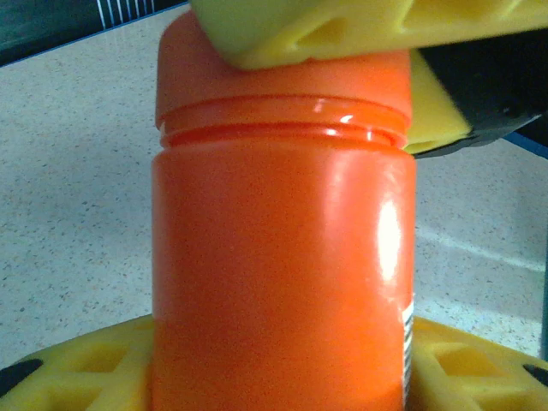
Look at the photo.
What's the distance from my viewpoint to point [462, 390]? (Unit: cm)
5.2 cm.

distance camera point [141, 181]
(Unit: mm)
360 mm.

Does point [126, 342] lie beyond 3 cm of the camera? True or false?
True.

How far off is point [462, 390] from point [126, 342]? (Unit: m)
0.061 m.

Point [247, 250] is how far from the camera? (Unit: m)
0.049 m.

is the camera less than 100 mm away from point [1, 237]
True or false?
False.

